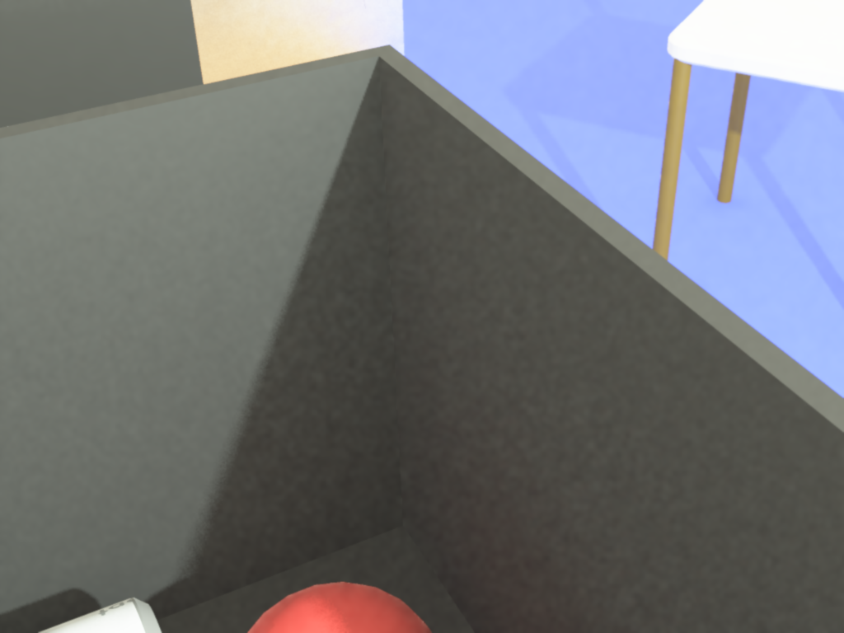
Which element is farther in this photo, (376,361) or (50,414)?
(376,361)

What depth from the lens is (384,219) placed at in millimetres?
394

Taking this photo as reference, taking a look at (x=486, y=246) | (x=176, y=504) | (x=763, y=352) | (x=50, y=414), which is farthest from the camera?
(x=176, y=504)

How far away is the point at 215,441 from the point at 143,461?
2.7 cm

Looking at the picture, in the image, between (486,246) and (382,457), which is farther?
(382,457)

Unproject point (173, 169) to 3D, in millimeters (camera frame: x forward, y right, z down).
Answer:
(346, -78, -46)

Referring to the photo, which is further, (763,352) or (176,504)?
(176,504)

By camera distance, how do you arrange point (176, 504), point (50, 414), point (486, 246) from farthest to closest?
point (176, 504)
point (50, 414)
point (486, 246)

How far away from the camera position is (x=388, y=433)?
45.1cm

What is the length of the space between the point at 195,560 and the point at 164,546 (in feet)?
0.056

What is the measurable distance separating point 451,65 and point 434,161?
2.428m

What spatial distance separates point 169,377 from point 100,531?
0.069m

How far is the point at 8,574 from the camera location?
1.312ft

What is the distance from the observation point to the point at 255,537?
448 millimetres

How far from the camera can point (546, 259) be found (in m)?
0.294

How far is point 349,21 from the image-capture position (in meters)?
0.851

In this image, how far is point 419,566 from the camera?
1.528ft

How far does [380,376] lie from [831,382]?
4.620ft

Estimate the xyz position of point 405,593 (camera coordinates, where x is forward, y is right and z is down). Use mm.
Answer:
(454, -7, 114)

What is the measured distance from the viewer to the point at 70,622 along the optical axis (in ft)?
1.193

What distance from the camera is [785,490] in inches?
8.97

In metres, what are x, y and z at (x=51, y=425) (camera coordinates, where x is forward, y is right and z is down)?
(0.375, -0.126, 0.037)

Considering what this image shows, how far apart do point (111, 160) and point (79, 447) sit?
0.356 feet
